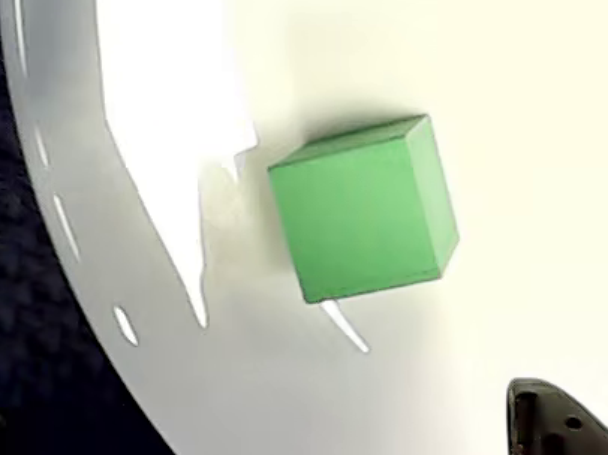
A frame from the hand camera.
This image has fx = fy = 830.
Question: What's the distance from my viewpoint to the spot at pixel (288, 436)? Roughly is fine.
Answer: The spot at pixel (288, 436) sits about 14 cm away.

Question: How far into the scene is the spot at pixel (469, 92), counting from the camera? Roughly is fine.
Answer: Around 12 cm.

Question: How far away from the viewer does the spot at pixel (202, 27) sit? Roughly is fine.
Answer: Maybe 13 cm.

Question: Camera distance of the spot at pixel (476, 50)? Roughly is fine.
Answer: 12 cm.

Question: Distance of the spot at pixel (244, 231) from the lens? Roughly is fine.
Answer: Approximately 13 cm.

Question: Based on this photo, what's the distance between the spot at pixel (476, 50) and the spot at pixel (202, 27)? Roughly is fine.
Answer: Somewhere around 4 cm.

